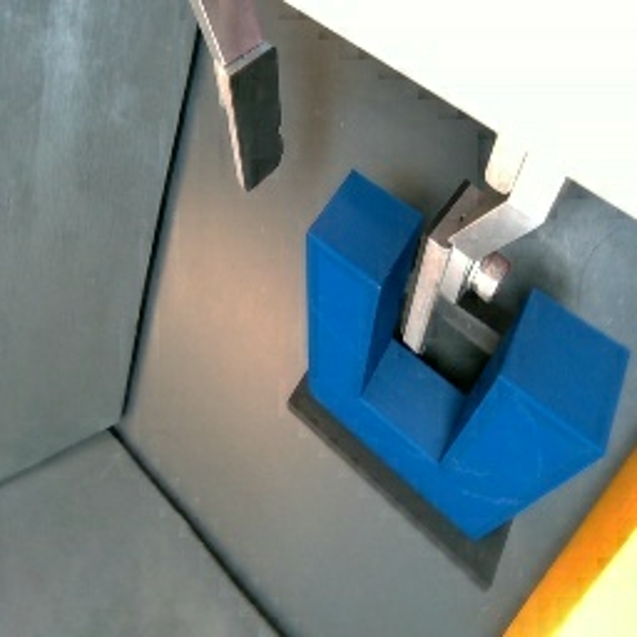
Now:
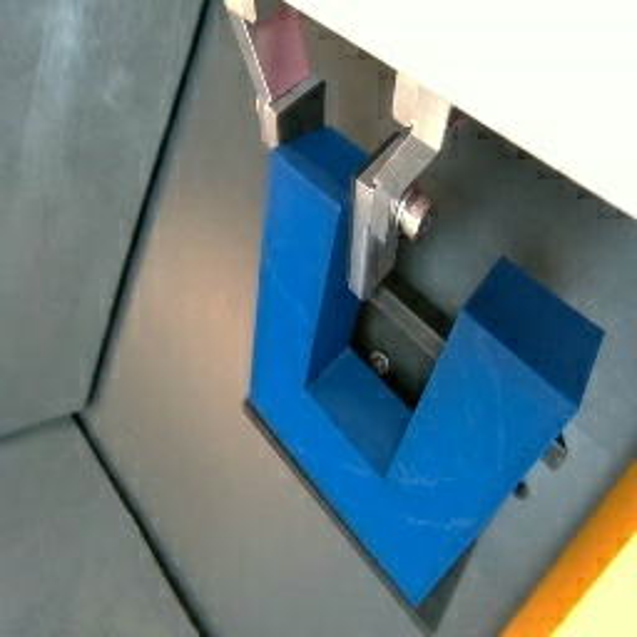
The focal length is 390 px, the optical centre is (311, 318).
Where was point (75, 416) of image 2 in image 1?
[112, 429]
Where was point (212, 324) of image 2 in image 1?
[242, 325]
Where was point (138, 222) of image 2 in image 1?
[154, 234]
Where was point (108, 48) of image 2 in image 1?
[111, 66]
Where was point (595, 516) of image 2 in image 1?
[630, 458]
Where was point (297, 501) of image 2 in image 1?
[342, 479]
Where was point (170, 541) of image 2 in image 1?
[219, 531]
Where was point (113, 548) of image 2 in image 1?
[166, 547]
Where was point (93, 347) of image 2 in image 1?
[123, 361]
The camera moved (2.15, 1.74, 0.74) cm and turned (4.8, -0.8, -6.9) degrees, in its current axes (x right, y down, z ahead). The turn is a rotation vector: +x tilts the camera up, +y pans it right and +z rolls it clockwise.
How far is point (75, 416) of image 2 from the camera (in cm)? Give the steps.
Match in image 1: (112, 429)
Lens distortion: small, but non-square pixels can throw off triangulation
Depth ≈ 34.9 cm
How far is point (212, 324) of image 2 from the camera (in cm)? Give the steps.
Match in image 1: (242, 325)
Lens distortion: small
With the camera's turn undone = (242, 325) rotated by (-4.8, 0.8, 6.9) degrees = (245, 350)
Shift in x = 245 - 212 = 33 px
Pixels from centre = 245 - 311 = -66 px
Depth = (focal length · move right - pixels from centre · move ahead) / shift = (390 · 2.15 - (-66) · 0.74) / 33 = (838.5 - (-48.84)) / 33 = 887.34 / 33 = 26.9 cm
